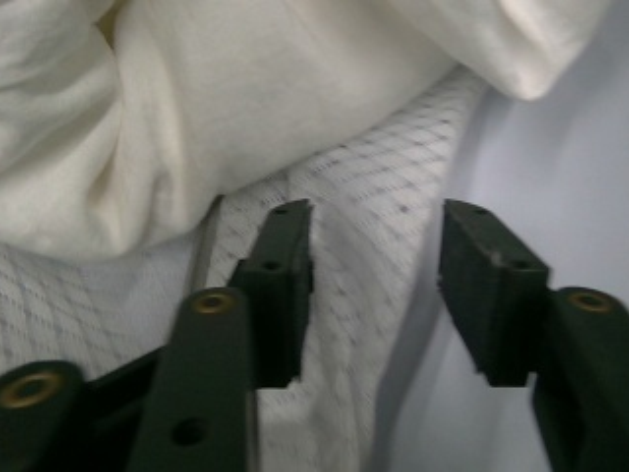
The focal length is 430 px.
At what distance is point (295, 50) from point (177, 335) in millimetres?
76

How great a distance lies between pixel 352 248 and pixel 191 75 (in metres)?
0.059

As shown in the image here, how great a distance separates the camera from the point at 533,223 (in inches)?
4.57

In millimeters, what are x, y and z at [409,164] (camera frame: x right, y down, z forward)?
(25, -18, 107)

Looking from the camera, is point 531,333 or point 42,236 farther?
point 42,236

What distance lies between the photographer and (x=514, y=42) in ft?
0.287

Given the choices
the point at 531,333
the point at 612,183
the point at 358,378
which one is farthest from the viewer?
the point at 612,183

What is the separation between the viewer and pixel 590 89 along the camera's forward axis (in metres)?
0.128

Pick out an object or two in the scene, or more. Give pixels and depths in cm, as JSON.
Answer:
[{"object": "white cloth", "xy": [128, 118], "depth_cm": 11.0}]

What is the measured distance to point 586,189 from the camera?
0.118m

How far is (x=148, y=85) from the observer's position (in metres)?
0.115

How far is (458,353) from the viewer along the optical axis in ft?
0.352

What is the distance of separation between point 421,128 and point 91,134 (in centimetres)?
8.1

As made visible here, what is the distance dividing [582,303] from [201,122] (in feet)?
0.313

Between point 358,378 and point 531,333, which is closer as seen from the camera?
point 531,333

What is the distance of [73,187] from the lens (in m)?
0.107

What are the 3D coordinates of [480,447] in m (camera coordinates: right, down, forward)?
(0.040, 0.051, 0.100)

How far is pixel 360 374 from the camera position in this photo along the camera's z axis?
9.6 cm
